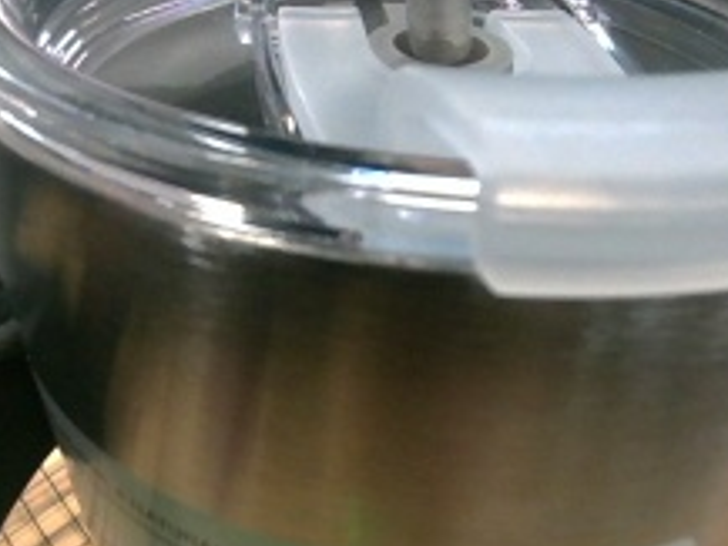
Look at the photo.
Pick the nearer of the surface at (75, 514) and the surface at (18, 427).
the surface at (18, 427)
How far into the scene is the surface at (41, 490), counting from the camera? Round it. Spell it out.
thirty-three centimetres
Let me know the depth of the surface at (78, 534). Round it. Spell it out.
thirty-one centimetres
